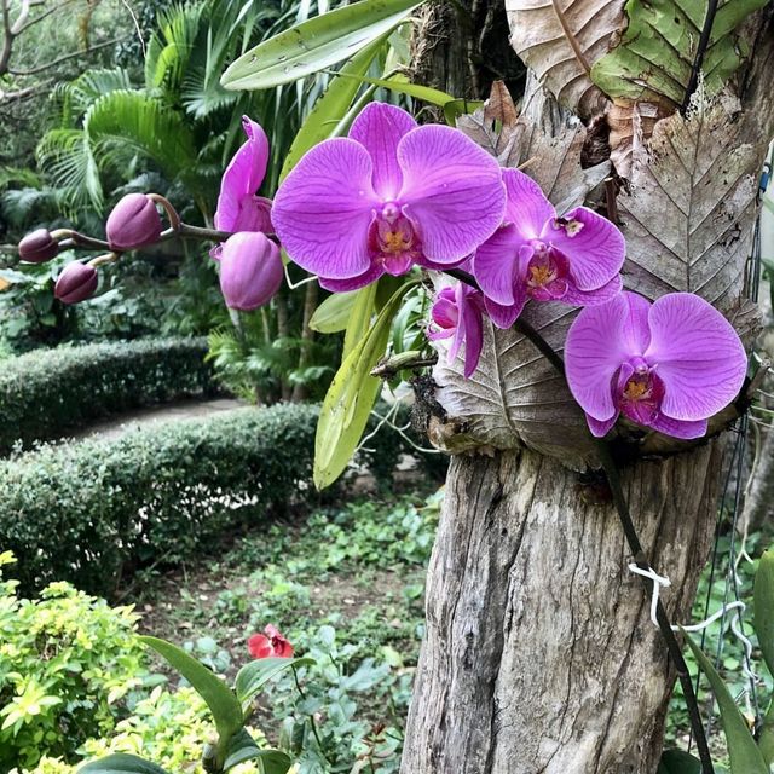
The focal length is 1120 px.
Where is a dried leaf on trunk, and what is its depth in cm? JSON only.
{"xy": [693, 203], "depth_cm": 50.2}
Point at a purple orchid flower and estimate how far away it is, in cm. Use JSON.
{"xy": [388, 200], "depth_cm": 44.8}
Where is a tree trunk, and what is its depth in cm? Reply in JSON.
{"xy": [552, 618], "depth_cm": 57.3}
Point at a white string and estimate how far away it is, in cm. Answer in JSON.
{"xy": [705, 623], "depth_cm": 53.4}
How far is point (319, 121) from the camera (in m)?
0.672
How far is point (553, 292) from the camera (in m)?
0.468
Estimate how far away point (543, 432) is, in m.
0.535
